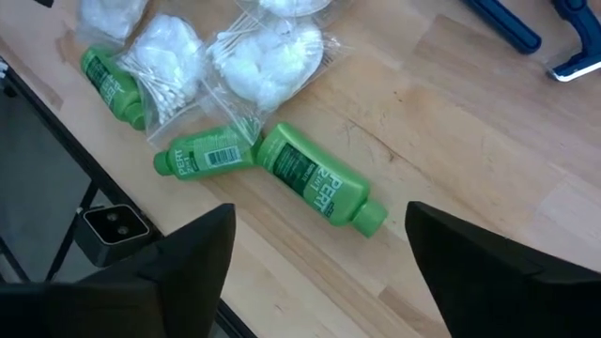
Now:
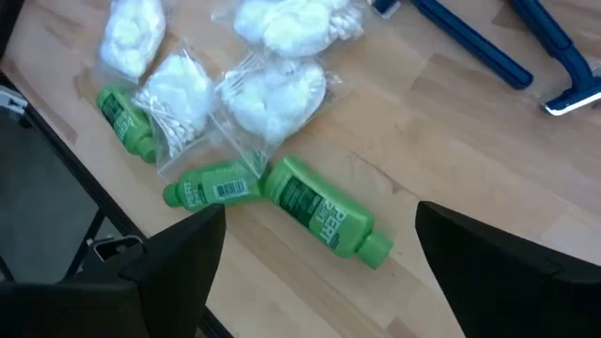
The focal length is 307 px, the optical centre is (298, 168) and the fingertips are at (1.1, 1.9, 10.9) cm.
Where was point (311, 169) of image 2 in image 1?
[306, 136]
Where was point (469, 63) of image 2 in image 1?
[473, 25]
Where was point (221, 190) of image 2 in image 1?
[213, 157]
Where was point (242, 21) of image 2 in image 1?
out of view
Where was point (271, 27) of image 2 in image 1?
out of view
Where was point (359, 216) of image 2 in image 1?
[354, 184]
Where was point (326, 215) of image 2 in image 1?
[321, 183]
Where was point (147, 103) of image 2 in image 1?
[135, 67]
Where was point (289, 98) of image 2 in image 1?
[285, 61]
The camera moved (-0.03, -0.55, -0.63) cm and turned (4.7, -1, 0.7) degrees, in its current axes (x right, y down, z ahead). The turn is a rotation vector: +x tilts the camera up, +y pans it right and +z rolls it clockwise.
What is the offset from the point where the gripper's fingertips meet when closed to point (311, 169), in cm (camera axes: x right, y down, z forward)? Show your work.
Same point in image 1: (306, 136)
Lens distortion: small
With the camera's turn undone = (306, 136) rotated by (-4.7, 1, -0.7) degrees = (311, 161)
Shift in y = 161 − 169 = -8 px, too small to triangulate
Depth ≈ 24.1 cm
Right of the camera = (x − centre x) × depth / focal length = (311 − 298) × 24.1 / 307 = 1.0 cm
Down from the camera = (y − centre y) × depth / focal length = (169 − 168) × 24.1 / 307 = 0.1 cm
Offset = (right, down, depth) − fingertips = (1.0, 0.1, 24.1) − (1.1, 1.9, 10.9) = (-0.1, -1.8, 13.2) cm
Between the fingers? no
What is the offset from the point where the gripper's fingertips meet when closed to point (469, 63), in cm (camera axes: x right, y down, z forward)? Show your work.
Same point in image 1: (473, 25)
Lens distortion: small, but there's too little parallax to triangulate reliably
Depth ≈ 19.9 cm
Right of the camera = (x − centre x) × depth / focal length = (469 − 298) × 19.9 / 307 = 11.1 cm
Down from the camera = (y − centre y) × depth / focal length = (63 − 168) × 19.9 / 307 = -6.8 cm
Offset = (right, down, depth) − fingertips = (11.1, -6.8, 19.9) − (1.1, 1.9, 10.9) = (10.0, -8.7, 9.0) cm
Between the fingers? no
